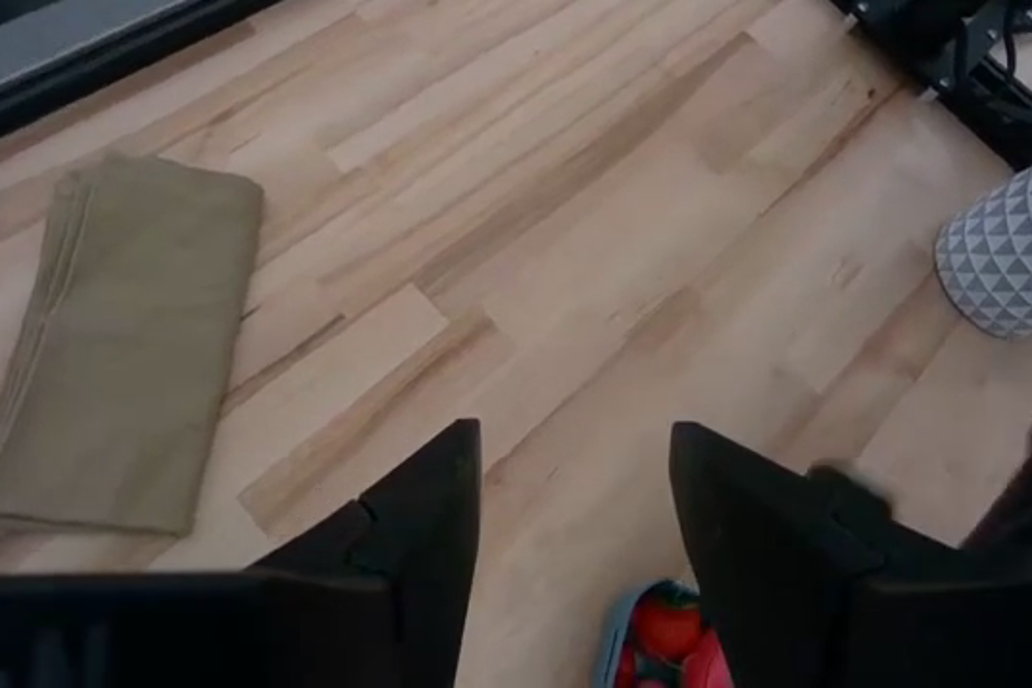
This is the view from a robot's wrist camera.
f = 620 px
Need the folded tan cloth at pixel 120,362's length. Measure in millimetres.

238 mm

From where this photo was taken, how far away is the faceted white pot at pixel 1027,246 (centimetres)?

46 cm

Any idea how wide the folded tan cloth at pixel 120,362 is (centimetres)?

12 cm

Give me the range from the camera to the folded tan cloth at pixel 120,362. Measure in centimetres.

38 cm

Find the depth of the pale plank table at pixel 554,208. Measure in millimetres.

490 mm

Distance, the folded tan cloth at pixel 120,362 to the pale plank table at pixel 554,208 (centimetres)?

32 cm

